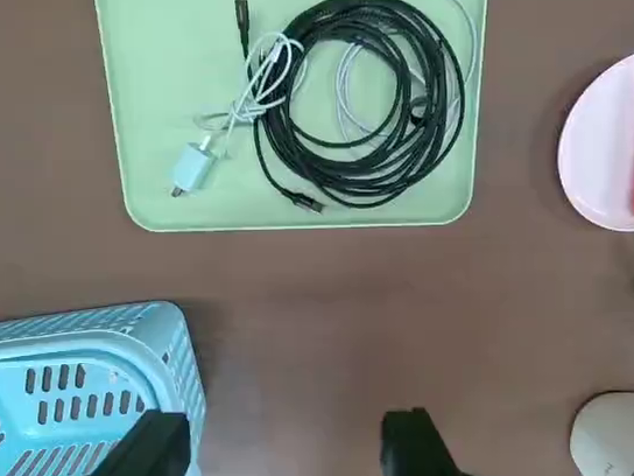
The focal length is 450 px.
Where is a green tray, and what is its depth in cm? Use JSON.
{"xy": [152, 109], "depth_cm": 46.8}
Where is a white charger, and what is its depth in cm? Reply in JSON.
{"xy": [194, 169], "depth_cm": 48.2}
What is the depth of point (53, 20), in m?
0.44
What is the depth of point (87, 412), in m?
0.58
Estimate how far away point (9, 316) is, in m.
0.54
